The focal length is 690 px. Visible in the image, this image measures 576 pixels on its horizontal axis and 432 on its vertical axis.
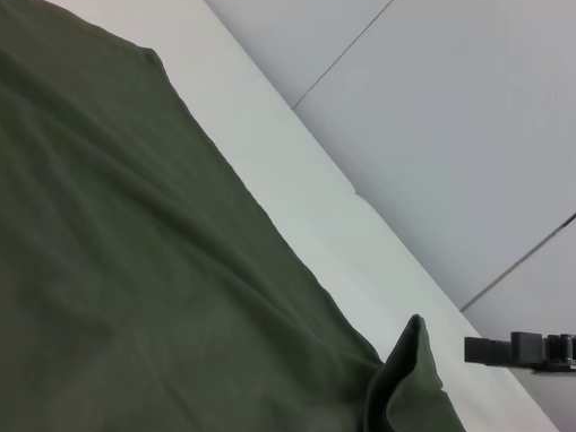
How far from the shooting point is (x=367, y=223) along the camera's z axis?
0.844m

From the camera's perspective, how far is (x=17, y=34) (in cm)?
48.3

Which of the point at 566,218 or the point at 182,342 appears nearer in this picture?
the point at 182,342

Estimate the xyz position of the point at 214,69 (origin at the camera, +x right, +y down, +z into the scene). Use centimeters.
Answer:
(-8.9, -17.8, 84.2)

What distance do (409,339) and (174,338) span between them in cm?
17.8

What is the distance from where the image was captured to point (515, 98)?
0.882 m

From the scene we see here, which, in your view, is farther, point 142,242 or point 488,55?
point 488,55

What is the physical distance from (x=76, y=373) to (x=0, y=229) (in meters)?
0.083

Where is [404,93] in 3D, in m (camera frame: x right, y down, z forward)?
(0.161, -0.170, 0.955)

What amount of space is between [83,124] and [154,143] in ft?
0.287

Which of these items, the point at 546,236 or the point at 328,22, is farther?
the point at 328,22

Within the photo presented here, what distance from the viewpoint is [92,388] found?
285mm

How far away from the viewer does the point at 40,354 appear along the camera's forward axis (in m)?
0.280

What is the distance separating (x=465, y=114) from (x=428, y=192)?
114 mm

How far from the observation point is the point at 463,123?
2.998ft

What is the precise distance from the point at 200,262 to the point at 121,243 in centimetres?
6.3

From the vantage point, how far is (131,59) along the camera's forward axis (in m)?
0.623

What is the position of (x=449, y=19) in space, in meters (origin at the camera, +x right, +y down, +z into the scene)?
(0.216, -0.263, 0.927)

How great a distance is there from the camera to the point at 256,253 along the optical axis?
50.8 cm

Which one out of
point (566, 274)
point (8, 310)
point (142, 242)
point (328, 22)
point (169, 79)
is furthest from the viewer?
point (328, 22)

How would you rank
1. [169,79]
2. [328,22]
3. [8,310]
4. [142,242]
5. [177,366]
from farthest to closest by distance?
[328,22] → [169,79] → [142,242] → [177,366] → [8,310]

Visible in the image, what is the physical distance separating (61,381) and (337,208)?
0.544m

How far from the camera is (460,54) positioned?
3.014 feet
